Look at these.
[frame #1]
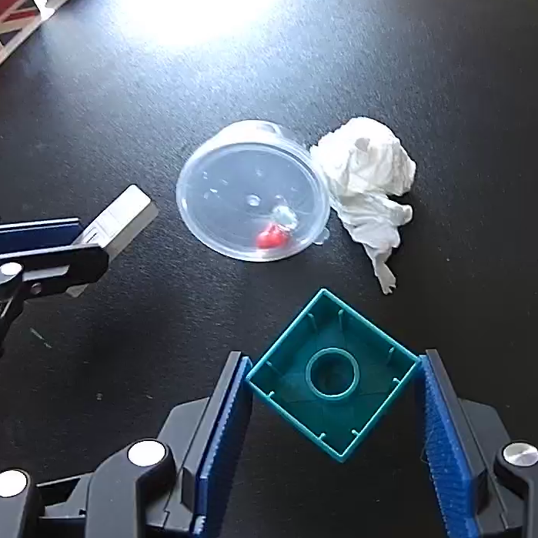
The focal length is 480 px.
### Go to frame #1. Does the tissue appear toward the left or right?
right

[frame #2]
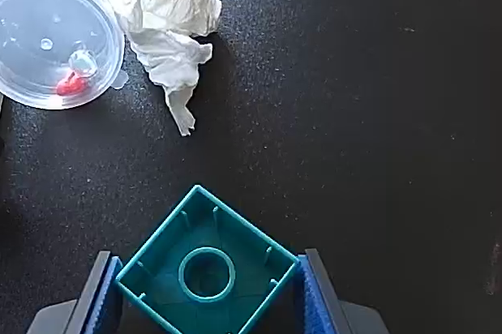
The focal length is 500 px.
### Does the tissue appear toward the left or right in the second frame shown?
left

